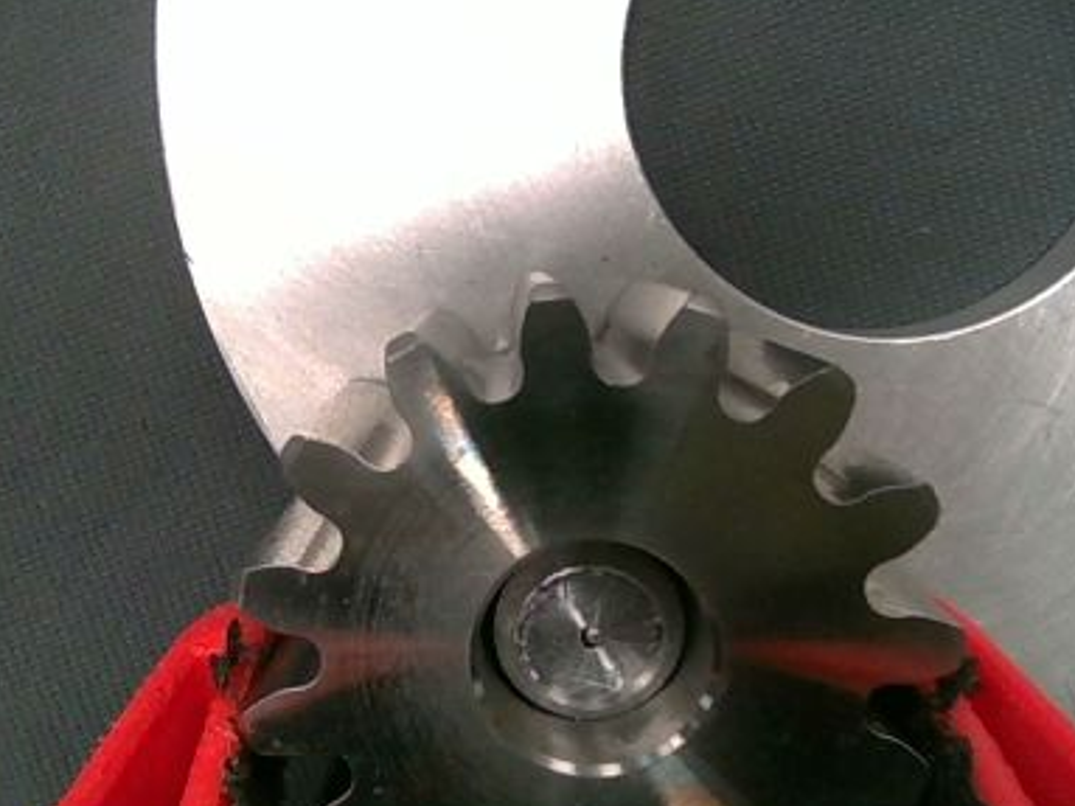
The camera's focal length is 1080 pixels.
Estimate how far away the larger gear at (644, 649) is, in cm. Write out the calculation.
Physical span ≈ 4.4 cm
Edge pixels: (281, 536), (871, 720)
Span in pixels = √((871 − 281)² + (720 − 536)²) = 618 px
Depth = focal length × physical span / span in pixels = 1080 × 4.4 / 618 = 7.7 cm
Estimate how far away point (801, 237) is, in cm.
10.8
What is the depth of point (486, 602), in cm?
7.4
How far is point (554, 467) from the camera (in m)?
0.073
